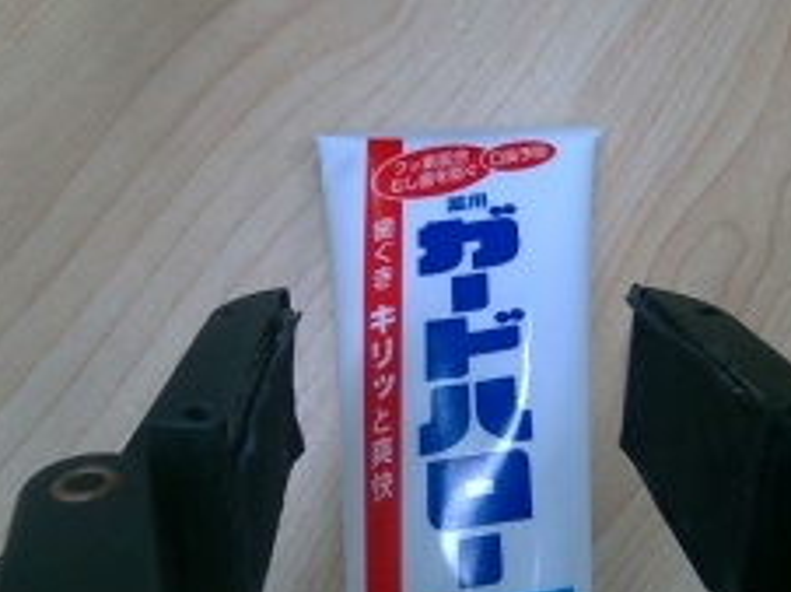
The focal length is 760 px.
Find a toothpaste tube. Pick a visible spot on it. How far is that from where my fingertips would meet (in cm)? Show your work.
Where the fingertips would meet: at (446, 355), depth ≈ 11.4 cm
Toothpaste tube: at (460, 208), depth ≈ 15.1 cm
Forward = object depth − fingertip depth = 15.1 − 11.4 = 3.7 cm
Right of the fingertips ≈ 0.6 cm
Down from the fingertips ≈ -2.7 cm
Distance = √(forward² + right² + down²) = √(3.7² + 0.6² + (-2.7)²) = 4.6 cm
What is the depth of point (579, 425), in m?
0.135
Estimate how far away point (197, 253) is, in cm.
17.0
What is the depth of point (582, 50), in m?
0.181
